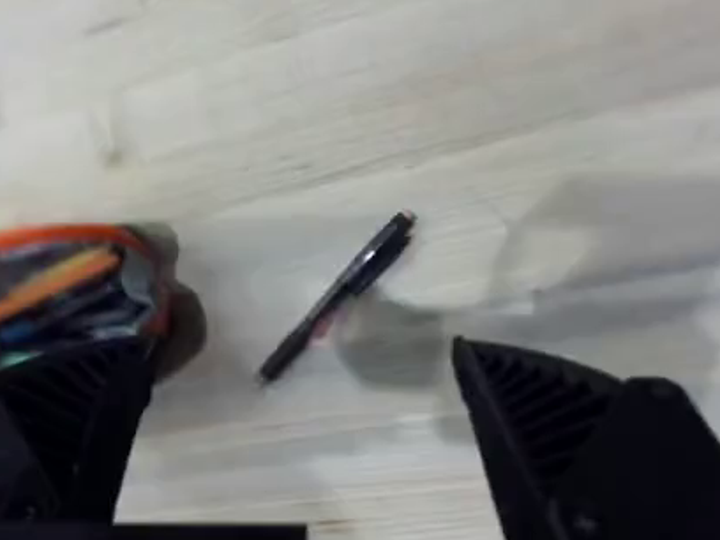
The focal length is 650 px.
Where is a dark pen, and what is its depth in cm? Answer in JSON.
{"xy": [380, 255], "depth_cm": 36.7}
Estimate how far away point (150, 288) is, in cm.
38.0
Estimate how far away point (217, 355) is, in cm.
41.0
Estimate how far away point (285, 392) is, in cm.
39.7
